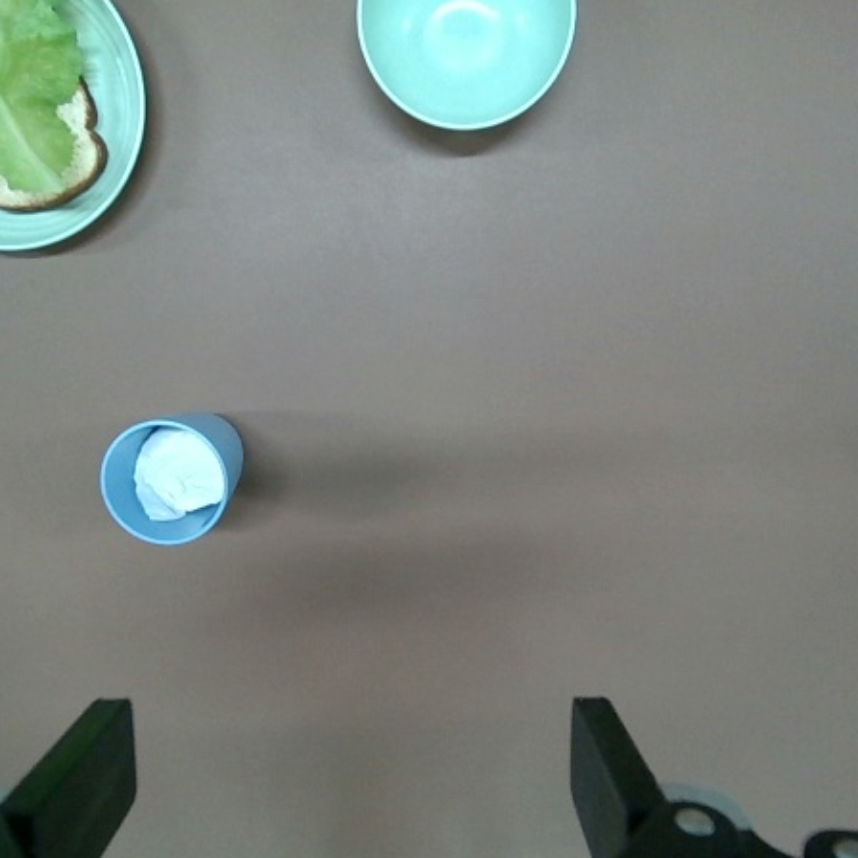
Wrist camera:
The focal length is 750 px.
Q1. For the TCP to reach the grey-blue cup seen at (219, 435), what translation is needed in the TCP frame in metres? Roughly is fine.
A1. Shift 0.11 m to the left, 0.03 m up and 0.33 m forward.

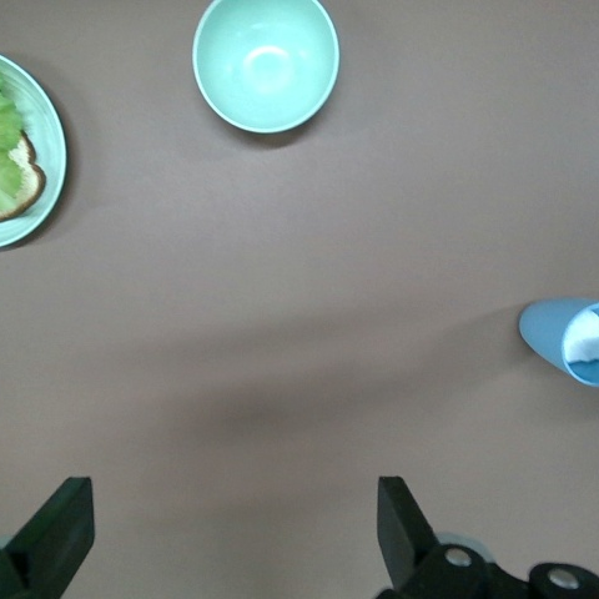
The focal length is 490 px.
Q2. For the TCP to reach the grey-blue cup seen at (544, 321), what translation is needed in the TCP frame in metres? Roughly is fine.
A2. Shift 0.29 m to the right, 0.02 m up and 0.32 m forward.

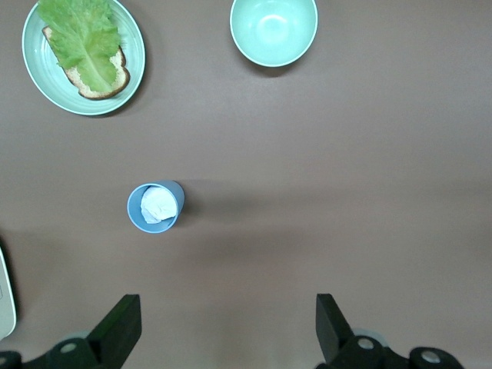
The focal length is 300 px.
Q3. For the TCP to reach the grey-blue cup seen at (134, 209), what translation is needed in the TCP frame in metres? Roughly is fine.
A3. Shift 0.17 m to the left, 0.00 m up and 0.31 m forward.

